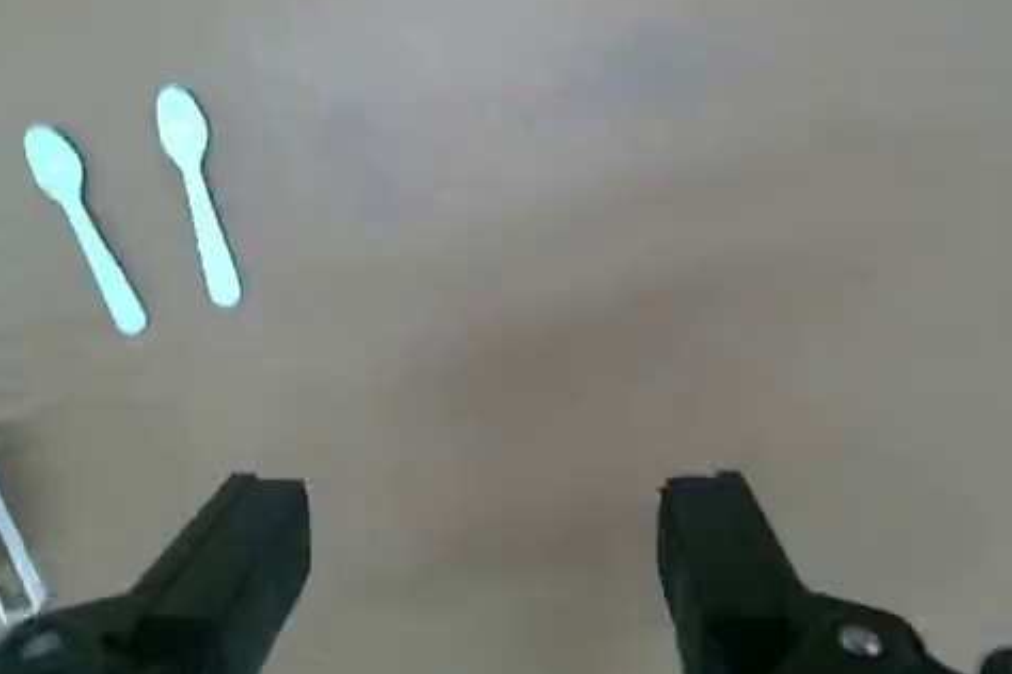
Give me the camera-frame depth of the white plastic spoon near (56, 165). The estimated depth of the white plastic spoon near (56, 165) from the camera is 574 millimeters.
